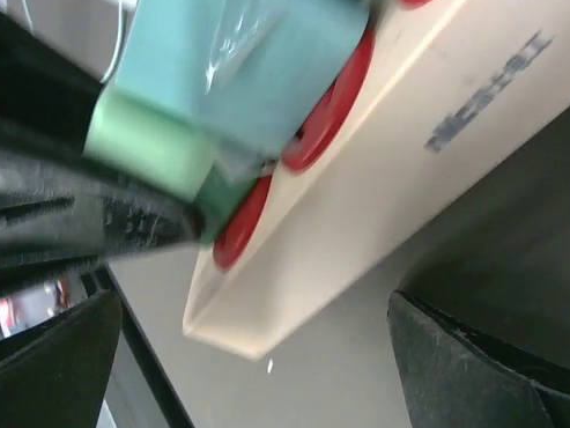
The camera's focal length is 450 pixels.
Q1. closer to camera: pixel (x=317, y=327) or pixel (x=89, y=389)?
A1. Pixel (x=89, y=389).

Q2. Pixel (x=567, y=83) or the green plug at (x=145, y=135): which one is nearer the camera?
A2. Pixel (x=567, y=83).

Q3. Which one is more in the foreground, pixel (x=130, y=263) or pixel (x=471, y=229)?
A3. Pixel (x=471, y=229).

